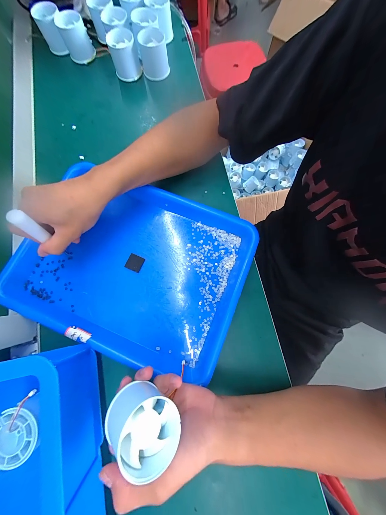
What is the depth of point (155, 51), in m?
0.331
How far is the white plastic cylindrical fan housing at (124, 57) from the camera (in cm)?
35.8
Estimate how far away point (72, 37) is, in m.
0.344
